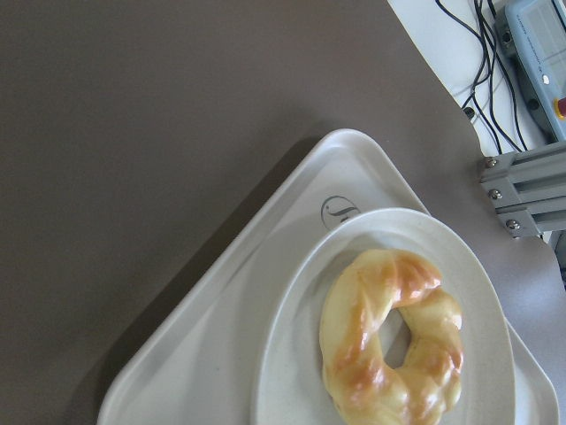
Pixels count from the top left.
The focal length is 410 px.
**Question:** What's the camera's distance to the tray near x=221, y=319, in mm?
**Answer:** I'd say 197 millimeters.

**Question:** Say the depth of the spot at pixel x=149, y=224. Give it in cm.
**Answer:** I'd say 18.7 centimeters.

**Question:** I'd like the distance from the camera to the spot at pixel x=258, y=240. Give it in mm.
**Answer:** Somewhere near 214 millimeters.

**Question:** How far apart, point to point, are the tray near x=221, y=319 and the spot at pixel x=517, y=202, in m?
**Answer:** Straight line: 0.257 meters.

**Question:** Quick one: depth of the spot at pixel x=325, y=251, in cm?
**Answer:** Maybe 23.6 centimeters.

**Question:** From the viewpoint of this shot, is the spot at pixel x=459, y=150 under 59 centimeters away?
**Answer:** Yes.

